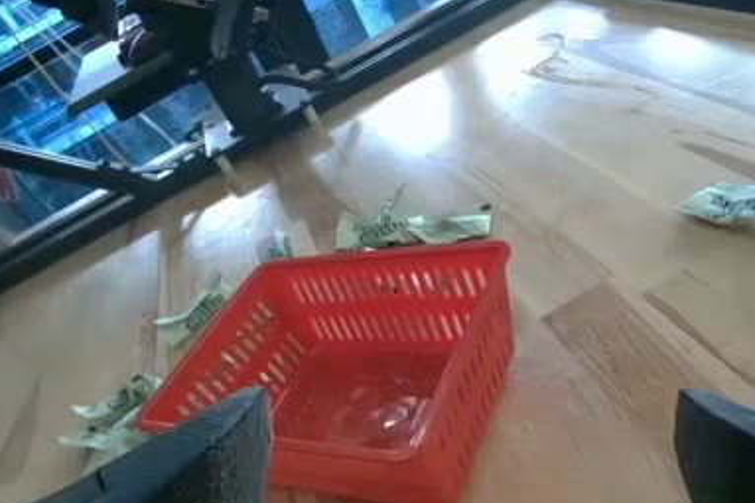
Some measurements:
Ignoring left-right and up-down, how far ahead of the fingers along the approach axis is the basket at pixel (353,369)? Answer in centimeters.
approx. 21.8 cm
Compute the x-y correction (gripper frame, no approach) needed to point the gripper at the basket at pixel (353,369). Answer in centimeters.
left 4.6 cm, down 10.0 cm
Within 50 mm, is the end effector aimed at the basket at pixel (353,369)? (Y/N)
N
